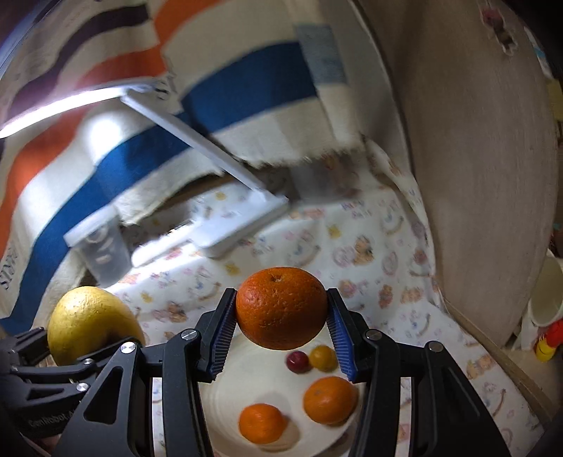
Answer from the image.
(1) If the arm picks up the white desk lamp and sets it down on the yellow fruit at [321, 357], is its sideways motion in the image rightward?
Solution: Yes
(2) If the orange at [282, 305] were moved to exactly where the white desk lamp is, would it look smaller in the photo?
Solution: Yes
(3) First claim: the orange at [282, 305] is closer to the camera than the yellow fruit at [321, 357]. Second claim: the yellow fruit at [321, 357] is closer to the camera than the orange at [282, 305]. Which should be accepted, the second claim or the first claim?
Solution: The first claim
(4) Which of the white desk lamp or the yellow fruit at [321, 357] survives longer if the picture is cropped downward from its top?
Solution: The yellow fruit
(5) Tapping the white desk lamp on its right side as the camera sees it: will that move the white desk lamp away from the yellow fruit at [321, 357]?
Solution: Yes
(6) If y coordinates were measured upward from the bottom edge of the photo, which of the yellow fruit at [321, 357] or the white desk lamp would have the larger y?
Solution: The white desk lamp
